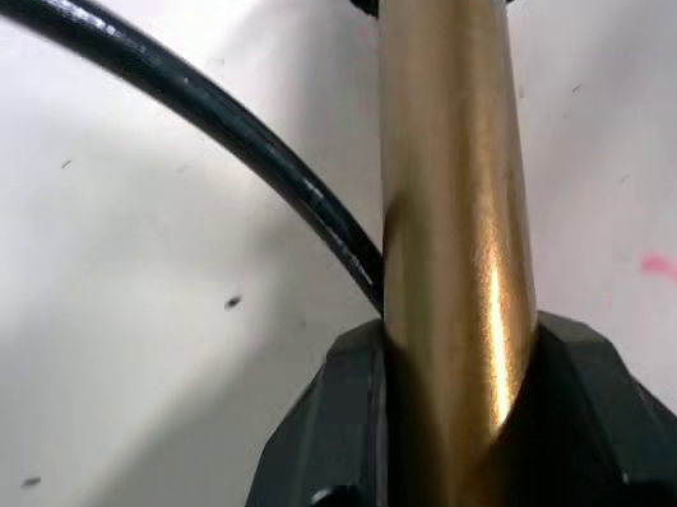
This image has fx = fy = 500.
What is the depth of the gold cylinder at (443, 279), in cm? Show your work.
Real span ≈ 2.4 cm
Edge pixels: (386, 281), (531, 278)
Apparent span = √((531 - 386)² + (281 - 278)²) = 145 px
Depth = focal length · real span / apparent span = 500 · 2.4 / 145 = 8.3 cm
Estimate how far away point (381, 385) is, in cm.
7.0
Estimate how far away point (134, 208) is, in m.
0.114
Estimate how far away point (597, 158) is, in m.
0.132
